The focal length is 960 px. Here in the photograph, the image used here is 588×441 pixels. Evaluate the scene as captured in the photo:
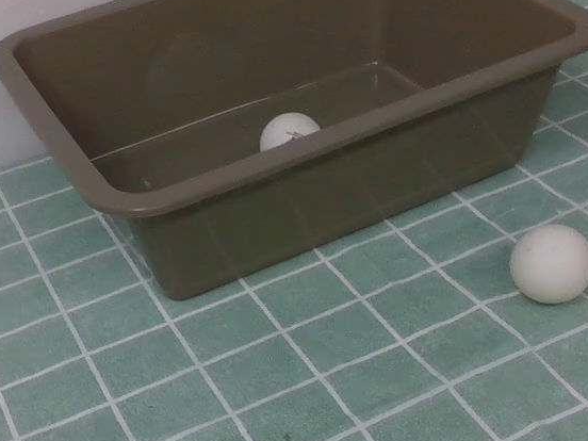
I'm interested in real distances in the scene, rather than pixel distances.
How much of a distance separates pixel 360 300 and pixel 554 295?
99 millimetres

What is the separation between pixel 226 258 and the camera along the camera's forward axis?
1.691 ft

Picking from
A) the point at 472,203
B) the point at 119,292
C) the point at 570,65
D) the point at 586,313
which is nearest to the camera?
the point at 586,313

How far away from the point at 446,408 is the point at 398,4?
1.124 feet

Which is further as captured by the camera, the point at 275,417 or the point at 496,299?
the point at 496,299

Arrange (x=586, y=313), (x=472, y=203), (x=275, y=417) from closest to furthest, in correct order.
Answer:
(x=275, y=417), (x=586, y=313), (x=472, y=203)

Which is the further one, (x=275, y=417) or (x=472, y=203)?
(x=472, y=203)

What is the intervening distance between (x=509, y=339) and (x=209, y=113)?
0.945 ft

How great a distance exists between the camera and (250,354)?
492 mm

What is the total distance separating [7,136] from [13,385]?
226 millimetres

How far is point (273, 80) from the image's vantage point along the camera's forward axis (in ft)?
2.27

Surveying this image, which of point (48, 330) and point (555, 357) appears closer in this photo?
point (555, 357)

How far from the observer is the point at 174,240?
1.590 ft

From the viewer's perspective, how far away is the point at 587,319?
495mm

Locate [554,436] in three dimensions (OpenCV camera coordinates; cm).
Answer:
(11.7, 9.7, 43.5)

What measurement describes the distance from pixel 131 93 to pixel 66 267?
14.3 cm

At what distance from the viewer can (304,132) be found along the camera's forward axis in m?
0.58

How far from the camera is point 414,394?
461mm

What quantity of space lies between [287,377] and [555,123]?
0.28 metres

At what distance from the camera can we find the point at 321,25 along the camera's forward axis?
2.276 ft

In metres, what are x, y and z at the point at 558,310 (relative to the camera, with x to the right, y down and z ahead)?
(0.136, 0.047, 0.502)

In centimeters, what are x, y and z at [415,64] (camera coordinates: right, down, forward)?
(8.5, -11.0, 69.4)

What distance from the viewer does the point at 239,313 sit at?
51.7 centimetres
